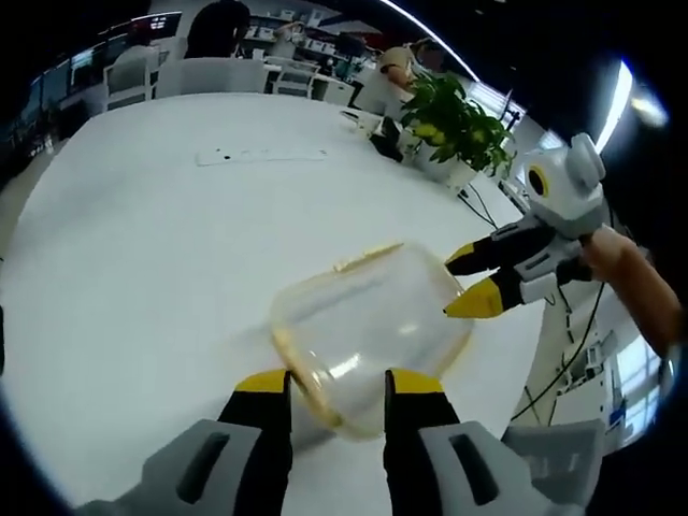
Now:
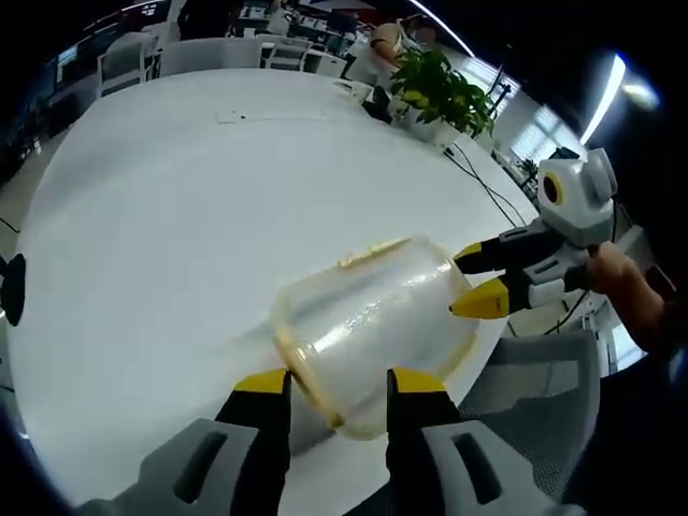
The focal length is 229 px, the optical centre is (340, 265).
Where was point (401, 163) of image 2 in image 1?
[414, 216]
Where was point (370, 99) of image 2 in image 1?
[379, 132]
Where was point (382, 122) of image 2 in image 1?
[391, 159]
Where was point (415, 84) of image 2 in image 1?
[428, 115]
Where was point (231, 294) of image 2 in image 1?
hidden
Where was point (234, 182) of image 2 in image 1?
[202, 258]
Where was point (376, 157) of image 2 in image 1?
[386, 210]
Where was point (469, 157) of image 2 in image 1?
[481, 195]
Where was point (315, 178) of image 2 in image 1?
[307, 251]
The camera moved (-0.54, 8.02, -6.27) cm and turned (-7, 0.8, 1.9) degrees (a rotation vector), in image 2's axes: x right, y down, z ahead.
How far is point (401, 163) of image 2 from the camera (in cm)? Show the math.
Same point in image 1: (414, 216)
Lens distortion: too large to triangulate
Estimated depth ≈ 46.1 cm
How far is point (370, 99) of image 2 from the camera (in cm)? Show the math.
Same point in image 1: (379, 132)
Lens distortion: too large to triangulate
Estimated depth ≈ 73.5 cm
